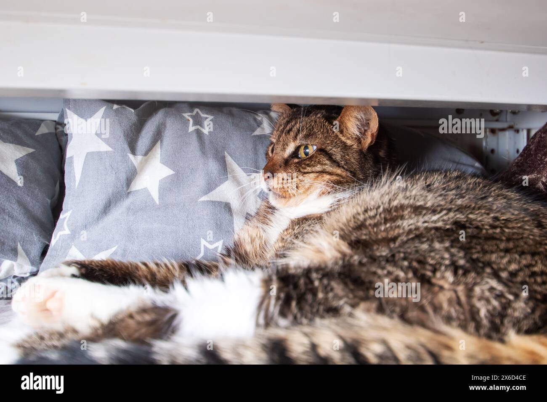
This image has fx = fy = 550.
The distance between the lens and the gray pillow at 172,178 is 60 cm.
